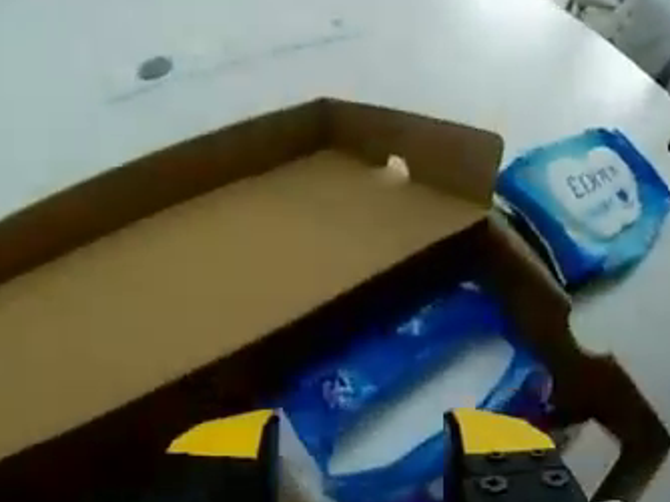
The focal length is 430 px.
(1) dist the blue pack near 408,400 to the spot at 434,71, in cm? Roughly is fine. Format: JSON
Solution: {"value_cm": 35}
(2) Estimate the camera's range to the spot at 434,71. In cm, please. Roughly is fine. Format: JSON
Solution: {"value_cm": 41}
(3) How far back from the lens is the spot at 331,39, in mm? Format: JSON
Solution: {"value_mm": 422}
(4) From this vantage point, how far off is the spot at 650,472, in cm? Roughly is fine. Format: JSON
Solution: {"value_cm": 13}
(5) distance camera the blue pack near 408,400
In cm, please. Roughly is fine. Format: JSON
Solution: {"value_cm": 18}
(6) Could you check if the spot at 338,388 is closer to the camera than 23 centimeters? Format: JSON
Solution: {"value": true}
